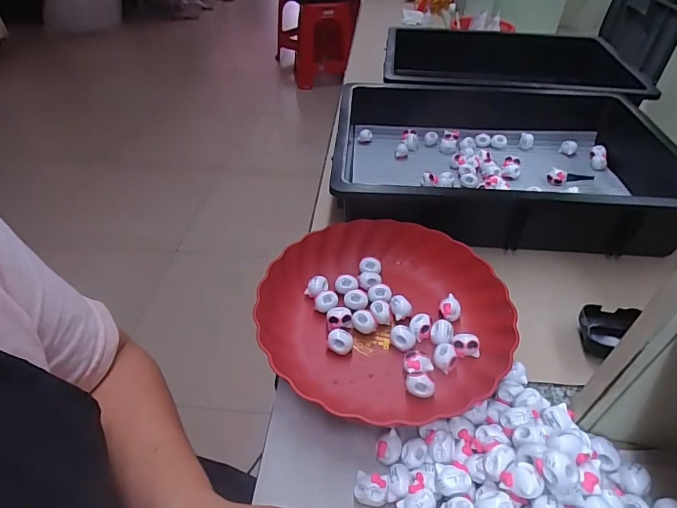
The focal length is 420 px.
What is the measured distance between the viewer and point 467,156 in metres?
0.66

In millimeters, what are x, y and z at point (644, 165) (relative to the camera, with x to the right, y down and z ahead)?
(489, -141, 672)

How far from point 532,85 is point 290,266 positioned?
49.3 cm

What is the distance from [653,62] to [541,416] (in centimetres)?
89.2

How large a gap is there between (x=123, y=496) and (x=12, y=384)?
0.298 ft

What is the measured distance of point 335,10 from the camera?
2.21 meters

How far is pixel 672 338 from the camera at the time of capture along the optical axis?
255 millimetres

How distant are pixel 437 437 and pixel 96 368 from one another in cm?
26.0

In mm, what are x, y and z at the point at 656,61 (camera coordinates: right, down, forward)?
(653, -394, 862)

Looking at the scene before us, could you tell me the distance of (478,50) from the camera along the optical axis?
3.094 ft

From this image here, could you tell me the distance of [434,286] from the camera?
1.558 feet

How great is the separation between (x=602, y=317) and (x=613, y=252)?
0.402 ft

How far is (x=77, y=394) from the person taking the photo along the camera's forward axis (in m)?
0.23

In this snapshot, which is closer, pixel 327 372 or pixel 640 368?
pixel 640 368

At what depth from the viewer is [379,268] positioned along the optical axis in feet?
1.60

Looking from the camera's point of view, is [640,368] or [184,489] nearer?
[184,489]

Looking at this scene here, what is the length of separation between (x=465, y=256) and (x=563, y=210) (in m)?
0.12

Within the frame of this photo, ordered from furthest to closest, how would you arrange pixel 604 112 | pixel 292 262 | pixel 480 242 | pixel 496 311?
pixel 604 112
pixel 480 242
pixel 292 262
pixel 496 311

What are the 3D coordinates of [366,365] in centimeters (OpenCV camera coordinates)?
(2.7, 10.9, 41.0)

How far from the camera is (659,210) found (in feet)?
1.49

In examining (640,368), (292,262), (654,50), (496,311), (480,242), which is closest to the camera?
(640,368)

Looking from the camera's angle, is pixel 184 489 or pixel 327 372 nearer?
pixel 184 489

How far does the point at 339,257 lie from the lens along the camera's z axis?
0.49 metres
